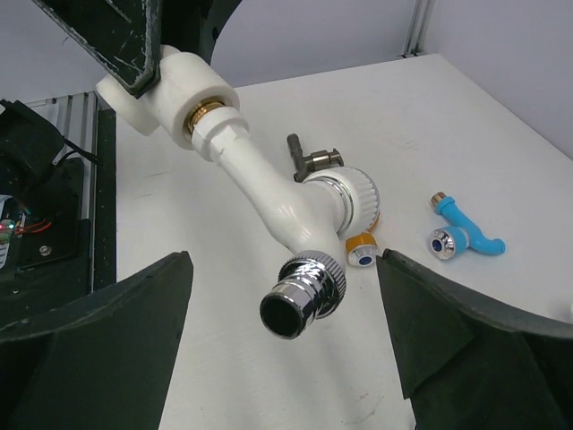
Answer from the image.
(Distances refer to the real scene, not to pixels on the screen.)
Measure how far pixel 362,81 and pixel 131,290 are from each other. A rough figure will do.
28 inches
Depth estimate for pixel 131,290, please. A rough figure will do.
4 inches
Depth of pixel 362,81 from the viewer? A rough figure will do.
28 inches
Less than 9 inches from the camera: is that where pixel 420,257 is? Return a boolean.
false
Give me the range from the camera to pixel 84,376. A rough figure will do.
3 inches
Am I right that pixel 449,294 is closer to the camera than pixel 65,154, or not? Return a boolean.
true
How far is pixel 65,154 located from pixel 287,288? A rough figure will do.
23 inches
